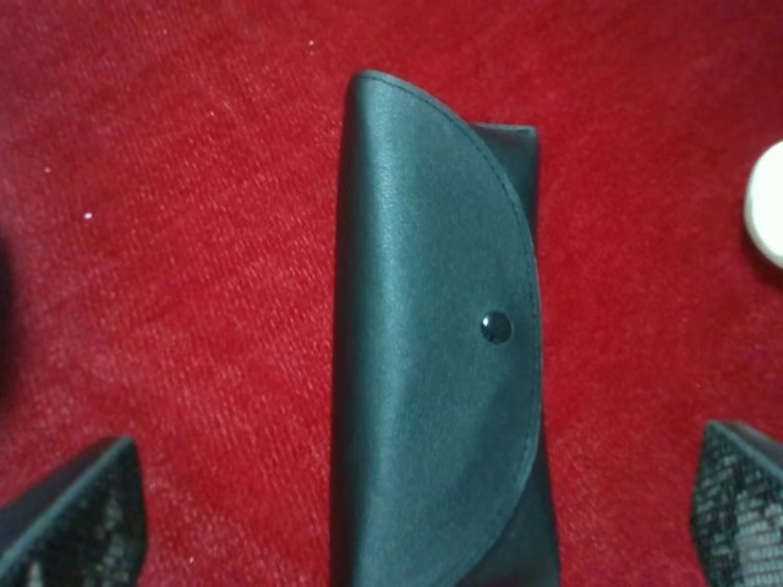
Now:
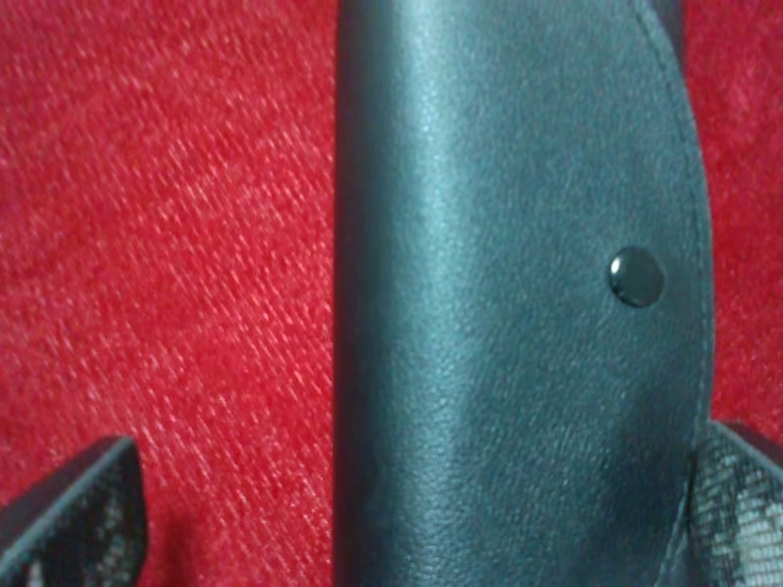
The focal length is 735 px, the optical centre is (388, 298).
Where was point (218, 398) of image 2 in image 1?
[261, 397]
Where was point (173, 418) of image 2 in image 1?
[234, 409]
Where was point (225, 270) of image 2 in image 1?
[267, 320]
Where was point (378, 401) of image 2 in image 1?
[357, 393]
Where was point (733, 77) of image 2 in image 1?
[578, 209]
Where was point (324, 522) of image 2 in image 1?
[323, 472]
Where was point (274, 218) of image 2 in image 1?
[297, 288]
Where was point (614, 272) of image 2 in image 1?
[485, 325]
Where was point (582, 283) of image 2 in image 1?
[467, 330]
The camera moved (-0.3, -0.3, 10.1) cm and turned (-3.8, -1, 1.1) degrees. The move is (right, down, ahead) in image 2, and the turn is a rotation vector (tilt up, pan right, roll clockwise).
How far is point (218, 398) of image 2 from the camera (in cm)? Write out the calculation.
Match in image 1: (261, 397)
Lens distortion: small
Corrected for the turn = (261, 397) rotated by (3.8, 1, -1.1) degrees = (276, 350)
Disparity in x = 276 - 218 = 58 px
Pixels from centre = 276 - 388 = -112 px
Depth = (focal length * move right - pixels from centre * move ahead) / disparity = (735 * (-0.3) - (-112) * 10.1) / 58 = (-220.5 - (-1131.2)) / 58 = 910.7 / 58 = 15.7 cm
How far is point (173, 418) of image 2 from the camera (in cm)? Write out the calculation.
Match in image 1: (234, 409)
Lens distortion: small
Corrected for the turn = (234, 409) rotated by (3.8, 1, -1.1) degrees = (250, 362)
Disparity in x = 250 - 173 = 77 px
Pixels from centre = 250 - 388 = -138 px
Depth = (focal length * move right - pixels from centre * move ahead) / disparity = (735 * (-0.3) - (-138) * 10.1) / 77 = (-220.5 - (-1393.8)) / 77 = 1173.3 / 77 = 15.2 cm
